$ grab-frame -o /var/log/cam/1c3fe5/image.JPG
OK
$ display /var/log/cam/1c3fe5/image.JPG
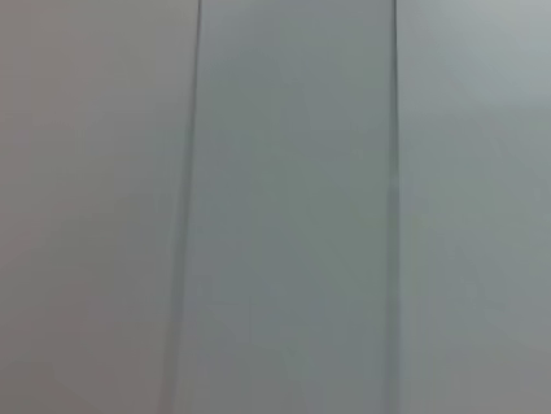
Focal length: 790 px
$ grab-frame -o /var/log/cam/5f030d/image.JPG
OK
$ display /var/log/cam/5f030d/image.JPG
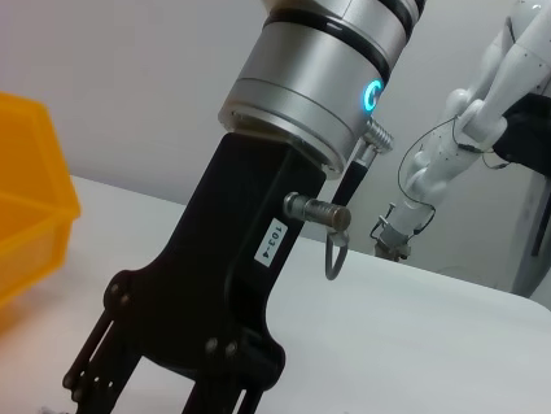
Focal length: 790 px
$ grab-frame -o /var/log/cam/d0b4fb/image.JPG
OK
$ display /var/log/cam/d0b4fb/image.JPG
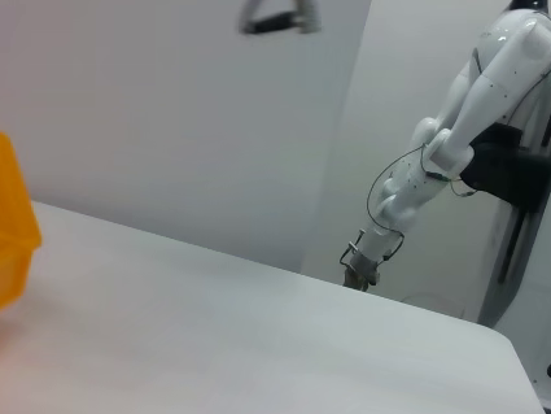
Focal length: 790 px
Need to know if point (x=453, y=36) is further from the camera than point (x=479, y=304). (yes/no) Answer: Yes.
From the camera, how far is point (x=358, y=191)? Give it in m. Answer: 2.584 m.
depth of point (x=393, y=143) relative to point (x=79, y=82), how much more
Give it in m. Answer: 1.744 m.
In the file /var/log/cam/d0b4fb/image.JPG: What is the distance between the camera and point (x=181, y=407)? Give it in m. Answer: 0.456 m.
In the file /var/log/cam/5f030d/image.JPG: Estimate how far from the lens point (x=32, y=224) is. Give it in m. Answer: 0.481 m.
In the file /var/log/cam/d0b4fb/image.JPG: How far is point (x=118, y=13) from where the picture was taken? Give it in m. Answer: 0.788 m.
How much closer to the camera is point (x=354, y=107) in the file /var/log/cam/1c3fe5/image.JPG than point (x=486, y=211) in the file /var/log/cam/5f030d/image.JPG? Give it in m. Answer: 1.641 m.
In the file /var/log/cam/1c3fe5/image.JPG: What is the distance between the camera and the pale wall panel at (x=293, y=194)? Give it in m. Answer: 0.782 m.
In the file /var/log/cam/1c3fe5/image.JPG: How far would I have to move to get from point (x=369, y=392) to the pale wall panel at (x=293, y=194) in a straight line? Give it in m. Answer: 0.229 m.
